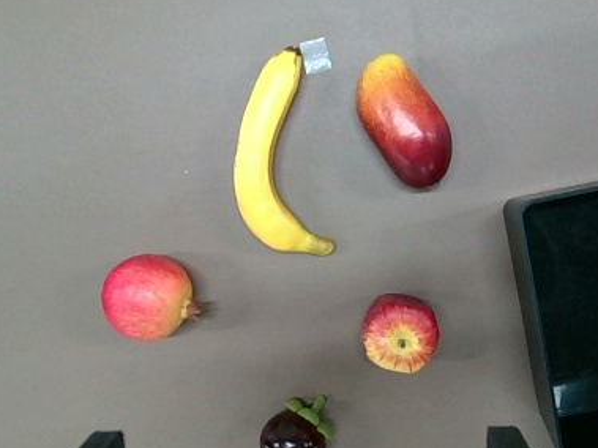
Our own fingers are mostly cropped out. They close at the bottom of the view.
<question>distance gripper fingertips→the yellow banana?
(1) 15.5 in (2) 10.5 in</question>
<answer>1</answer>
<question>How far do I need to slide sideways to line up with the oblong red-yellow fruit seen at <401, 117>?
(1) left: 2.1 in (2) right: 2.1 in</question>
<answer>2</answer>
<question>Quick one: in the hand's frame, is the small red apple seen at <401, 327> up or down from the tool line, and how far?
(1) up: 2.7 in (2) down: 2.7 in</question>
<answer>2</answer>
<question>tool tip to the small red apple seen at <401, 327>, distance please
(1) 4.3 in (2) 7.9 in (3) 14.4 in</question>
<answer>3</answer>
